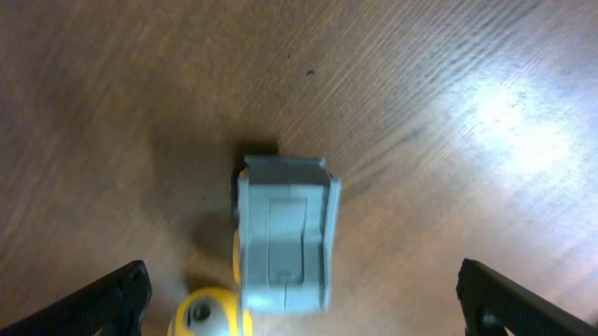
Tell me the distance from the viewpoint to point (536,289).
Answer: 27.8 cm.
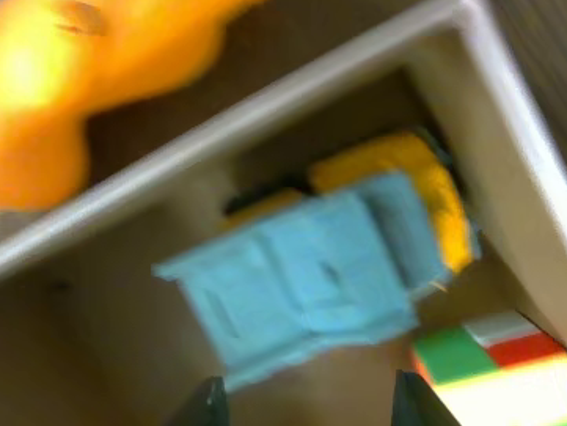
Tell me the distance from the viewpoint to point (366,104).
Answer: 21.7 cm.
